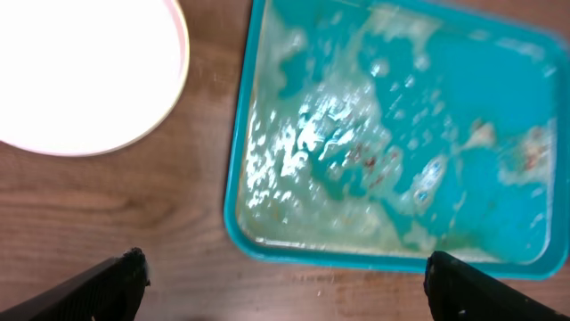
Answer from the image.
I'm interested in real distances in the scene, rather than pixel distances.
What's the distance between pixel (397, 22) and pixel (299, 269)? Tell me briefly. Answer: About 11.6 inches, straight-line.
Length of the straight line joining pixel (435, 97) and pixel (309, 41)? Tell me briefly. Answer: Around 6.3 inches.
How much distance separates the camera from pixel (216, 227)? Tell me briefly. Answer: It's 10.9 inches away.
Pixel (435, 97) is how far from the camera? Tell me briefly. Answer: 13.1 inches.
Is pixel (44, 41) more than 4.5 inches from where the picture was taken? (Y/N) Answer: Y
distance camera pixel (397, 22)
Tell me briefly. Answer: Maybe 13.0 inches.
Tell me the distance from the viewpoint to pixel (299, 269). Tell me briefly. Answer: It's roughly 11.5 inches from the lens.
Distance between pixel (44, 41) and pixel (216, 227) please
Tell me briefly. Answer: Looks like 8.9 inches.
